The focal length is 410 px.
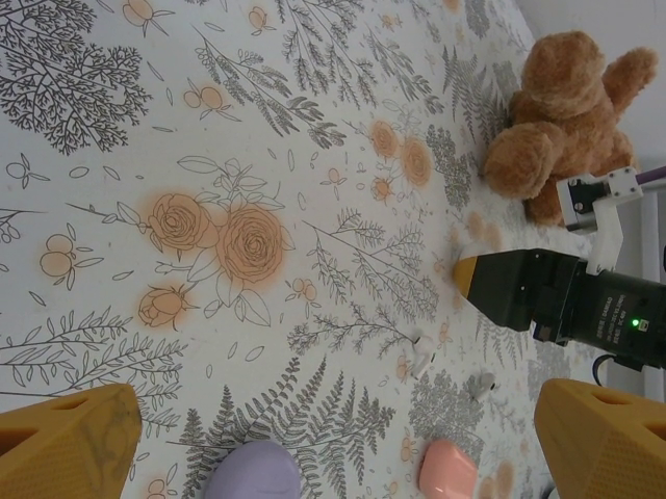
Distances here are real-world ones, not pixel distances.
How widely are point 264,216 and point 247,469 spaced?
4.95 inches

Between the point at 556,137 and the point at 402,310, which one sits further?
the point at 556,137

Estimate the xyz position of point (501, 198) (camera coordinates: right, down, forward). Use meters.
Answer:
(0.188, -0.056, 0.444)

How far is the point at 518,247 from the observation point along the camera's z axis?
0.466 meters

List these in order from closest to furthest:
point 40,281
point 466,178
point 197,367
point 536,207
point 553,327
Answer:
point 40,281, point 197,367, point 553,327, point 466,178, point 536,207

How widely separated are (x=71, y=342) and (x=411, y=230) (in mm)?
239

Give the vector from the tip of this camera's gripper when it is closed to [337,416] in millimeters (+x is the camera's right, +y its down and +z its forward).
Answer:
(4, 69, 160)

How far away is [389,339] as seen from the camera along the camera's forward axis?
0.294 metres

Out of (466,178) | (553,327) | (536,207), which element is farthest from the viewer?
(536,207)

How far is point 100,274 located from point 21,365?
4.1 centimetres

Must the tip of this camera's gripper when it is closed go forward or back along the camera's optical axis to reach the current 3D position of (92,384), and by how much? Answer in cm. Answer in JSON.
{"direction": "forward", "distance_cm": 6.9}

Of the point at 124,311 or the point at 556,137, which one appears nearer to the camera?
the point at 124,311

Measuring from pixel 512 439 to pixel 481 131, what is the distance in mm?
321

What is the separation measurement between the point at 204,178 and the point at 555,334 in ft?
0.820

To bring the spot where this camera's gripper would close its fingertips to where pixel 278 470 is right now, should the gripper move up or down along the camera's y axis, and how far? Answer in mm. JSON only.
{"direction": "down", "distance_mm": 73}

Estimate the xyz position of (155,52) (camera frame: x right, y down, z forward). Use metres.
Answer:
(-0.081, -0.092, 0.189)

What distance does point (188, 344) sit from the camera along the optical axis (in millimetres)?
191

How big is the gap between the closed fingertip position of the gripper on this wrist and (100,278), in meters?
0.123

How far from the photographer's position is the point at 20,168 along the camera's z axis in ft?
0.495

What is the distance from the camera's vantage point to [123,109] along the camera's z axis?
17.8cm

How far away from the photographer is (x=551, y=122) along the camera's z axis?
430mm

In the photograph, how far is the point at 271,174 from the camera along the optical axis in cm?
23.1

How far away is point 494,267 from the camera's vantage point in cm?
31.3

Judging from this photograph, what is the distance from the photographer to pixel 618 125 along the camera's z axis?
0.750 meters

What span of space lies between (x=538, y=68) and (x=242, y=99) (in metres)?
0.282

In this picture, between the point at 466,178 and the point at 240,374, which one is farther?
the point at 466,178

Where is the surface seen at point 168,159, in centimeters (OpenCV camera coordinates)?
(-7.5, -4.2, 19.0)
